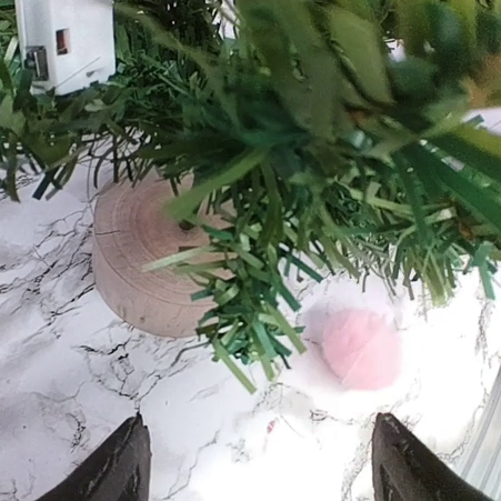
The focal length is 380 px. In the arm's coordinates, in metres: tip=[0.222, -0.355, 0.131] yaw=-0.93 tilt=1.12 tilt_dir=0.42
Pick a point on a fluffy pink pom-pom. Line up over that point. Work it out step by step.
Fluffy pink pom-pom: pixel (359, 346)
Where the gripper would land: (171, 457)
Error right in the picture ≈ 0.138 m
Error up in the picture ≈ 0.088 m
Picture right, in the arm's axes = (cos(yaw), sin(yaw)) = (cos(-0.93), sin(-0.93)) = (0.598, -0.802)
Picture up, in the arm's axes = (-sin(yaw), cos(yaw)) = (0.802, 0.598)
Move = error right · picture right + error up · picture up = 0.138 · (0.598, -0.802) + 0.088 · (0.802, 0.598) = (0.153, -0.058) m
Target = tip + move = (0.222, -0.355) + (0.153, -0.058) = (0.375, -0.413) m
Distance to move = √(0.153² + (-0.058)²) = 0.164 m
Lined up before moving (within 0.02 m)? 0.164 ≥ 0.02, so no
